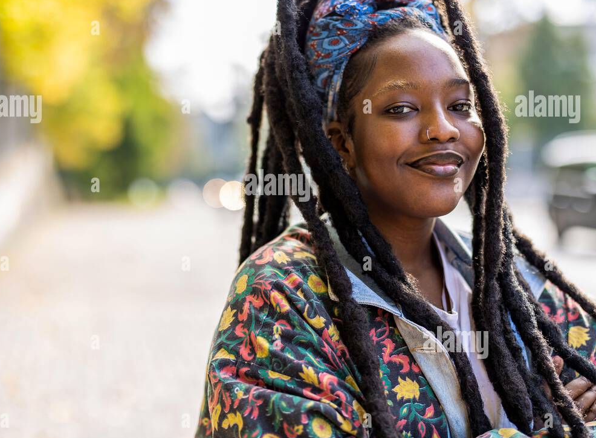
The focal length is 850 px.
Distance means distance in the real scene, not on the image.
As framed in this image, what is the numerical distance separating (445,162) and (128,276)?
1110 cm

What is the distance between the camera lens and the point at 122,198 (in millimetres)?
36539

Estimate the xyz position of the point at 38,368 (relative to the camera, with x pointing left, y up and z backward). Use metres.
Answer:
(2.14, -1.24, -6.94)

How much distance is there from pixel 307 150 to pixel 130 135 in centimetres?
3500

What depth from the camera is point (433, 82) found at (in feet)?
6.58

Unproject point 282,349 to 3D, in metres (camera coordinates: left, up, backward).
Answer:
(0.03, -0.27, -1.77)

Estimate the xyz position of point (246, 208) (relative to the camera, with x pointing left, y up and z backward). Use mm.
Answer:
(158, 33, -2583)

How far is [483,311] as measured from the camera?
2.09 meters

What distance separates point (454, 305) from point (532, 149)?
58.4 metres

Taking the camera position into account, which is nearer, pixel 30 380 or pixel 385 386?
pixel 385 386

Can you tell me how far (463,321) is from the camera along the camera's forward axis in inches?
83.7

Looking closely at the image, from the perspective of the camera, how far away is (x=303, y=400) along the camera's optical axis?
171 centimetres

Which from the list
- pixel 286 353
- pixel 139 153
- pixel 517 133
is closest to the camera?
pixel 286 353

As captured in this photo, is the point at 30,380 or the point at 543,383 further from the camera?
the point at 30,380

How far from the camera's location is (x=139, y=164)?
120 ft

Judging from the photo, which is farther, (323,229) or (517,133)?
(517,133)

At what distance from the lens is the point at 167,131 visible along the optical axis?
129ft

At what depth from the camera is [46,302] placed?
10.1m

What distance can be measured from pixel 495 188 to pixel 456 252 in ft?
0.66

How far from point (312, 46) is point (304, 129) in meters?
0.22

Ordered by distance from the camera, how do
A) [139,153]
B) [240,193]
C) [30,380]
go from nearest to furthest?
[240,193], [30,380], [139,153]

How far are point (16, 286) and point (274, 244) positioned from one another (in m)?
9.89

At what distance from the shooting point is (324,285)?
76.0 inches
